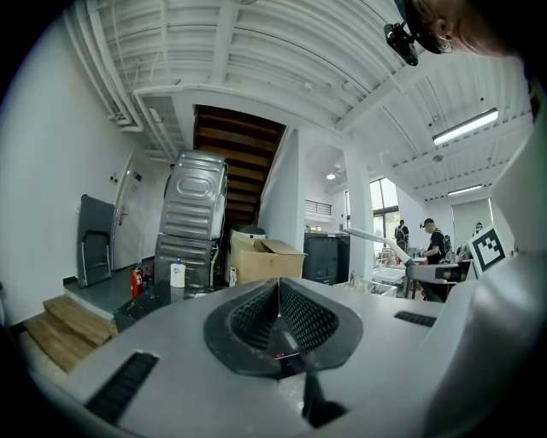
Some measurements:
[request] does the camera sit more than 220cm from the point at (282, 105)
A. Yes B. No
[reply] B
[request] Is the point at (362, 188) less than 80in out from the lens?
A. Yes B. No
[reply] A
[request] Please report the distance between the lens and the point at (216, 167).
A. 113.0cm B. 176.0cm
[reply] A
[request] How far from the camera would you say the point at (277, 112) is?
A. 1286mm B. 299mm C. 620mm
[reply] A
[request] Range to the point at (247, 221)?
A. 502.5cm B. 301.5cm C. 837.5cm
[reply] B
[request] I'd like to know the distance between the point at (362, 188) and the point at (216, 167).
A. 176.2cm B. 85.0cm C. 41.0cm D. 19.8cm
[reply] A
